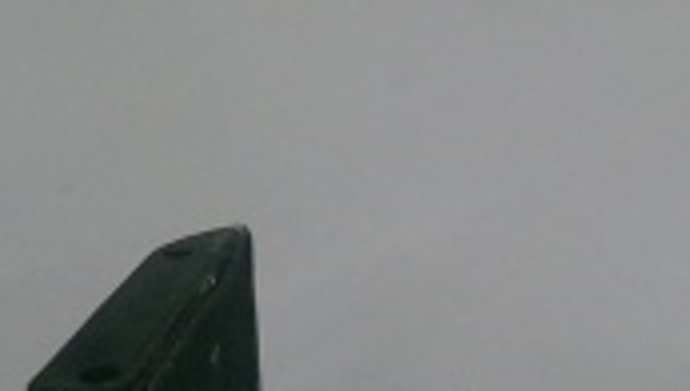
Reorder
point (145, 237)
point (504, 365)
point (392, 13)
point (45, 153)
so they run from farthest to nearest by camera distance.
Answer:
point (392, 13), point (45, 153), point (145, 237), point (504, 365)

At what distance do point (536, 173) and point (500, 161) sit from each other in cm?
1.0

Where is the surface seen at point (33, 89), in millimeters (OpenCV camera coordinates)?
(-88, -30, 258)

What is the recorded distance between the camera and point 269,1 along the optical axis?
28.4 centimetres

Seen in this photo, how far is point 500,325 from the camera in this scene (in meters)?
0.184

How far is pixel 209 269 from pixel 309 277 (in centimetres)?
10.8

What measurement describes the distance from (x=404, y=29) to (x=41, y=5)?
0.118 meters

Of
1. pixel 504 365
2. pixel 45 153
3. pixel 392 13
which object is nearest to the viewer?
pixel 504 365

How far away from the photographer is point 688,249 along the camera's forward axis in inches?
7.70

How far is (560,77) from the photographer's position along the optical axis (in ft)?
0.805

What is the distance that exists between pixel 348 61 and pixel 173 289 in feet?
0.586

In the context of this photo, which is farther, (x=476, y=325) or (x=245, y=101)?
(x=245, y=101)

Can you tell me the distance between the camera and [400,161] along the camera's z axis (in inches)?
8.84

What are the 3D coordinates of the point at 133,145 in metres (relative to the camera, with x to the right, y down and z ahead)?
(-0.055, -0.013, 0.238)

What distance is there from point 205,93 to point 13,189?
5.7 centimetres

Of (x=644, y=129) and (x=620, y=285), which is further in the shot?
(x=644, y=129)

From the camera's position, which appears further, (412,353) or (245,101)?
(245,101)

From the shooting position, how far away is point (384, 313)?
190 mm

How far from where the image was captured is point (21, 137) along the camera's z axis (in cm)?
24.4

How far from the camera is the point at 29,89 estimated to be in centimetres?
25.9

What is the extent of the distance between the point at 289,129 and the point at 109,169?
47 millimetres

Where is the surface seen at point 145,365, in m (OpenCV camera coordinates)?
(-0.016, 0.014, 0.073)

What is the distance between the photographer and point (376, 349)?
0.183 m
